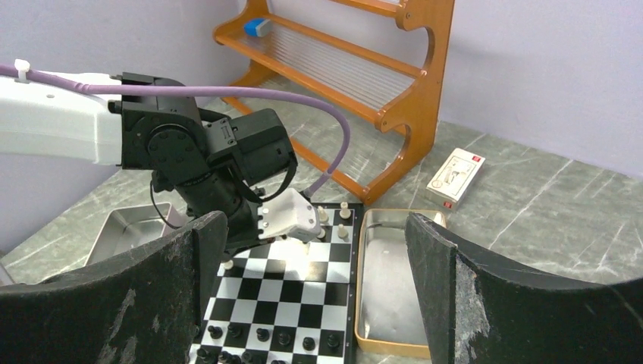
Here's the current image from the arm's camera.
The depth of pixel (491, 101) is 60.1 cm.
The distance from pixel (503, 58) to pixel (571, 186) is 23.8 cm.
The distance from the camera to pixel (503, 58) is 54.4 cm.
